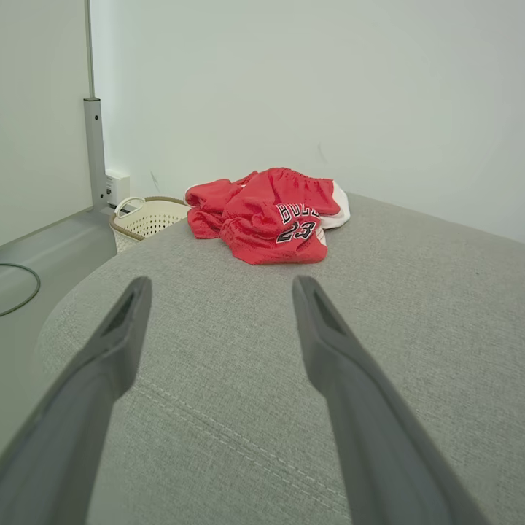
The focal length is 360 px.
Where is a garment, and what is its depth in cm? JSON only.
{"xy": [270, 212], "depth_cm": 34.6}
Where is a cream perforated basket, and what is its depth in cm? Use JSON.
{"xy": [160, 212], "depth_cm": 92.1}
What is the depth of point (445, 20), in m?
0.547
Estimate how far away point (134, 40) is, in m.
0.853
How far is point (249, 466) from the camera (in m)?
0.214
